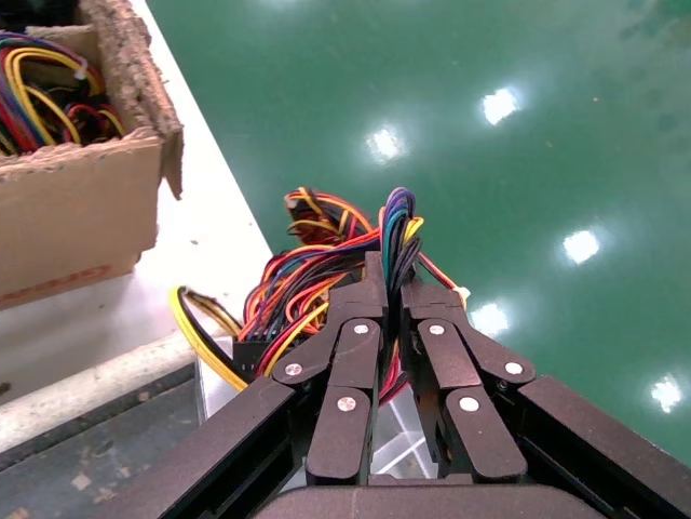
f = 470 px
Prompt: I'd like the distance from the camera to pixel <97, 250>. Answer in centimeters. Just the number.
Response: 34.0

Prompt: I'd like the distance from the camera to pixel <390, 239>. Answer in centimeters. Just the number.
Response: 14.6

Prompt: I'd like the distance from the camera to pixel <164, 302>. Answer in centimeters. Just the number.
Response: 49.4

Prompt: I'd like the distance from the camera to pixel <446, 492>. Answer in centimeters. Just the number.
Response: 6.5

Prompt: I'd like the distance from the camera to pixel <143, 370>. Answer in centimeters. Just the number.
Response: 32.5

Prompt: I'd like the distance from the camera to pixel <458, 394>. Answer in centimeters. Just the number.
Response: 9.1

